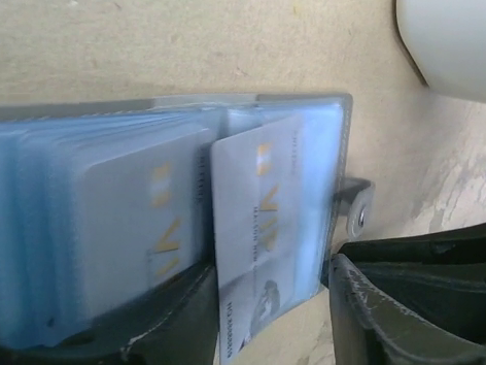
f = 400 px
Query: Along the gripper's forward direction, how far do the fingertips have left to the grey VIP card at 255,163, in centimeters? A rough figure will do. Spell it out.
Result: Two centimetres.
